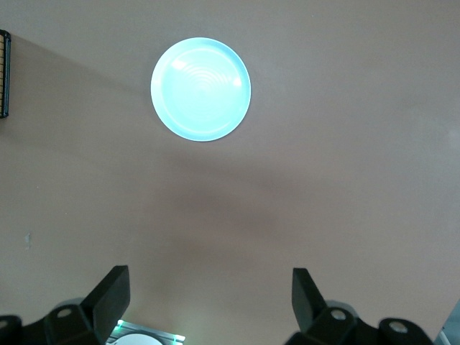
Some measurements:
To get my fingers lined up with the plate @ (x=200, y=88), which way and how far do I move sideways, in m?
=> 0.045 left
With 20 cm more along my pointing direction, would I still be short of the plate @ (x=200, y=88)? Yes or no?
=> yes
